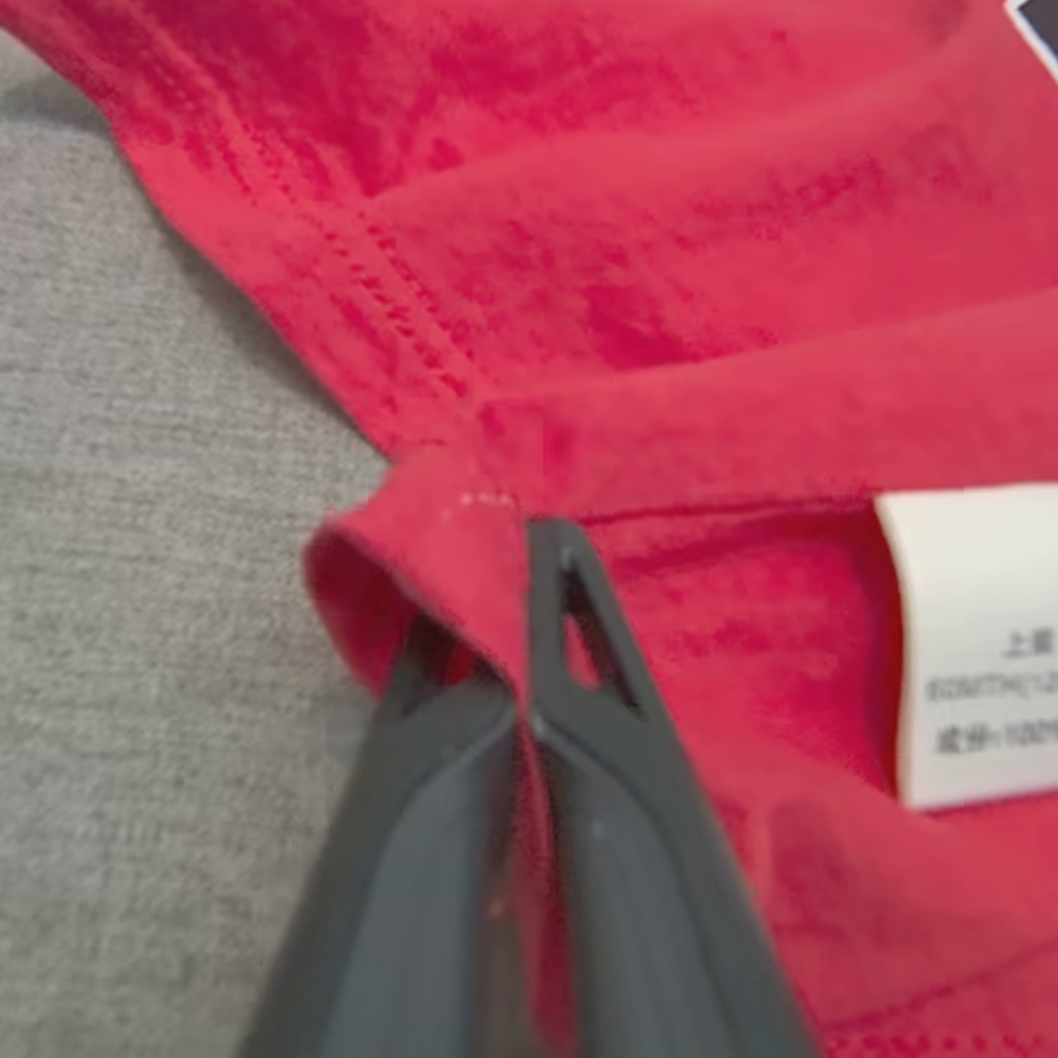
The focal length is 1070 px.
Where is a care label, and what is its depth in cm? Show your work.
Position in the image: (1017, 645)
Opposite edges: (1009, 487), (1034, 792)
Size in pixels = sqrt((1034 - 1009)^2 + (792 - 487)^2) = 306 px
Physical size ≈ 3.2 cm
Distance from the camera = focal length * physical size / size in pixels = 1070 * 3.2 / 306 = 11.2 cm
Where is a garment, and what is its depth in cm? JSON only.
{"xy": [721, 182], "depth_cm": 14.7}
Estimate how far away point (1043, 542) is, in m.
0.11
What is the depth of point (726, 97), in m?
0.17
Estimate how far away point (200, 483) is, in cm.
12.5
